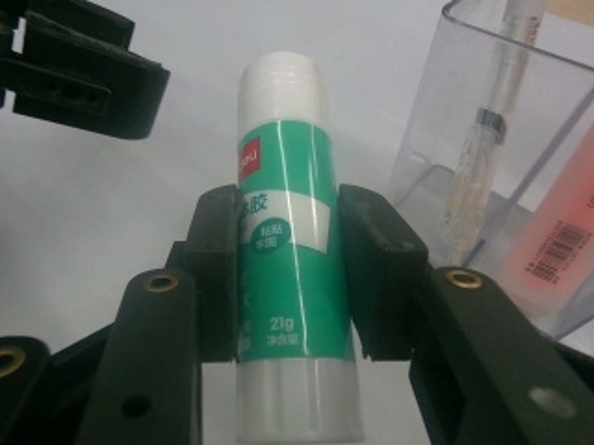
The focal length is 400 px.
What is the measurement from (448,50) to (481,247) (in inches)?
2.97

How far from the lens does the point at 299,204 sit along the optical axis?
0.282 ft

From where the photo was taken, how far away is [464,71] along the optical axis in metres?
0.117

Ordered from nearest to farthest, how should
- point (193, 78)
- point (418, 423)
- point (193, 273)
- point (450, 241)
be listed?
point (193, 273), point (418, 423), point (450, 241), point (193, 78)

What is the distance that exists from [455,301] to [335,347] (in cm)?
2.3

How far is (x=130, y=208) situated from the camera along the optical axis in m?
0.194

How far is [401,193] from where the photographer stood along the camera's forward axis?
0.167 m

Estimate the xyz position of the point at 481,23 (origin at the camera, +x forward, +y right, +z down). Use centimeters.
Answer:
(13.9, 6.1, -6.6)

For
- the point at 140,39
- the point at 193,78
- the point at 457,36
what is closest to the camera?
the point at 457,36

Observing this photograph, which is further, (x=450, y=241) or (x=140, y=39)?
(x=140, y=39)

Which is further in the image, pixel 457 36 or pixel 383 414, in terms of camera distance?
pixel 383 414

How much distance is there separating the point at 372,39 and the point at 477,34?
7.91 inches

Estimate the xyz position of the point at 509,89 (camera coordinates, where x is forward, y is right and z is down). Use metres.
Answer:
(0.112, 0.056, -0.035)

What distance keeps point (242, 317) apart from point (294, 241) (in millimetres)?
19

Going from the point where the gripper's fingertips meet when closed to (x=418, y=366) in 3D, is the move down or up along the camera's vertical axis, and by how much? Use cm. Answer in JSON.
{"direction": "down", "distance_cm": 2.0}

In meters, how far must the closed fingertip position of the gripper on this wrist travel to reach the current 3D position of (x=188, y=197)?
0.103

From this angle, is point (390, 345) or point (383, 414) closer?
point (390, 345)

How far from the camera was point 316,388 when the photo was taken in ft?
0.235

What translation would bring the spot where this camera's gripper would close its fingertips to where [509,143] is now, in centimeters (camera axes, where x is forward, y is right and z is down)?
(1.0, 6.3, -2.9)

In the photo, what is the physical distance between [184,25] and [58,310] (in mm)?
233

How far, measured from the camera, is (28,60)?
0.095 meters

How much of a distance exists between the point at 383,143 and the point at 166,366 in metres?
0.199

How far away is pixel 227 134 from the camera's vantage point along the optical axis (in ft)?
0.749

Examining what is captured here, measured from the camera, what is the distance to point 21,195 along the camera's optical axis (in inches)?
7.67

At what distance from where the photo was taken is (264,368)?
7.4 centimetres

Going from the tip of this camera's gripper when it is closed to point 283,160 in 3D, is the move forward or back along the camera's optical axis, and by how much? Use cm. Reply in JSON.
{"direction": "back", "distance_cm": 2.3}

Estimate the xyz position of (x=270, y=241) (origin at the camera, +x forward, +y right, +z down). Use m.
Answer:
(0.084, -0.006, 0.004)
